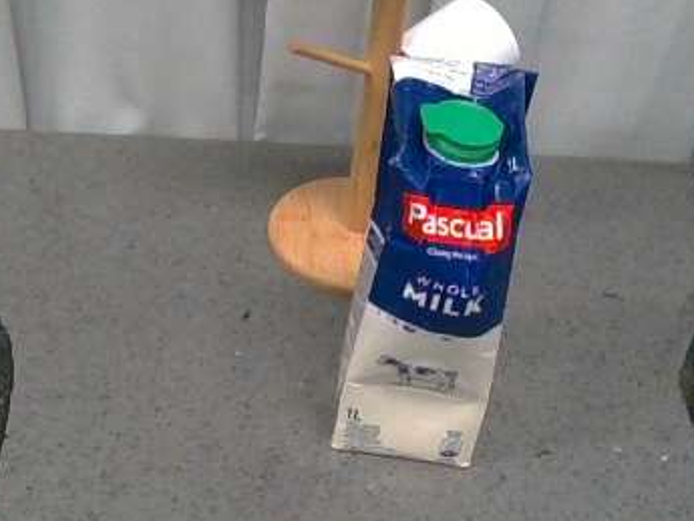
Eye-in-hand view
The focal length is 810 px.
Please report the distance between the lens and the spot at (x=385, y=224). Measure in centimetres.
35 centimetres
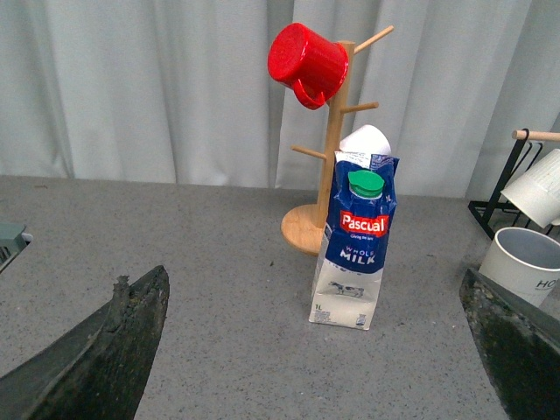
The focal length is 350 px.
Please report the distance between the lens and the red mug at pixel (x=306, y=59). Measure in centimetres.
37 centimetres
